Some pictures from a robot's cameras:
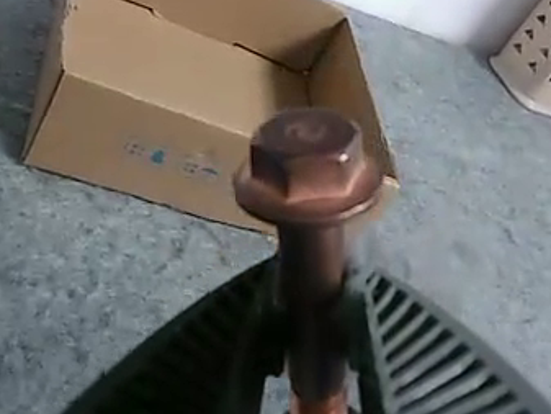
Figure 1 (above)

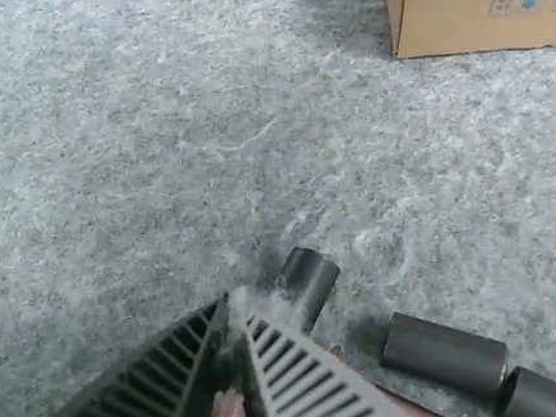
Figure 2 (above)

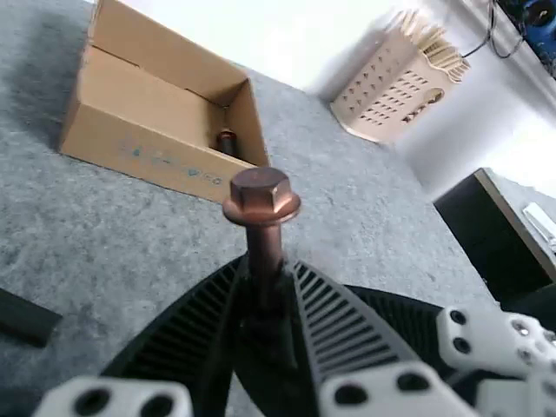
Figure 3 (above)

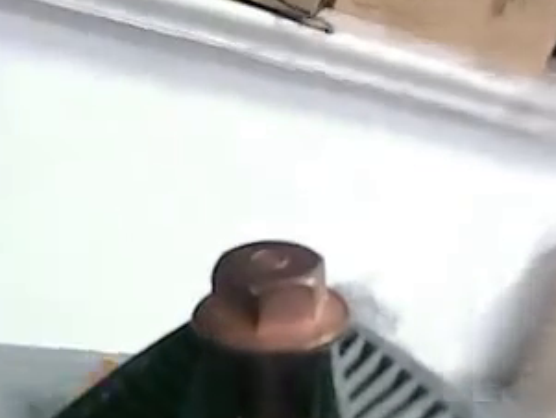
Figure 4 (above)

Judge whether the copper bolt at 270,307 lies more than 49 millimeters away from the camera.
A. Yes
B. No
A.
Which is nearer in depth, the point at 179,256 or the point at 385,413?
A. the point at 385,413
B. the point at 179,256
A.
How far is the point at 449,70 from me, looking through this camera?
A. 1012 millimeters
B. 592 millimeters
B.
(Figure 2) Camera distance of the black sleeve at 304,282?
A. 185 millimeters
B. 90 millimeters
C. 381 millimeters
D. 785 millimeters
A.
